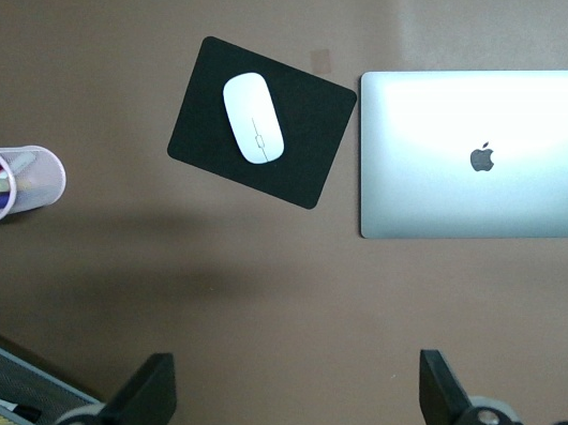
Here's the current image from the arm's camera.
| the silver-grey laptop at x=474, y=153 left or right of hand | right |
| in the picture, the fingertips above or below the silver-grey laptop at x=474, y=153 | below |
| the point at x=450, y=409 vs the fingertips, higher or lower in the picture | lower |
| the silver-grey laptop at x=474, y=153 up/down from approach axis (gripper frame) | up 9 cm |
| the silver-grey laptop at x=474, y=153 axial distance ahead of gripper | 37 cm |
